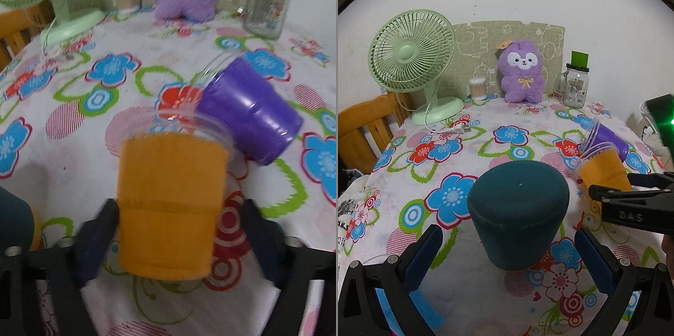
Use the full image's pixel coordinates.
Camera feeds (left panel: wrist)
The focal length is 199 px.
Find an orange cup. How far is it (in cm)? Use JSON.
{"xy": [171, 204], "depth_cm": 8.6}
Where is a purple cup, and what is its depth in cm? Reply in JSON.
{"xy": [248, 114], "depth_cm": 12.9}
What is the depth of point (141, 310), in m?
0.101
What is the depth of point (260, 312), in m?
0.096
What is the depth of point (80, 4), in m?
0.381
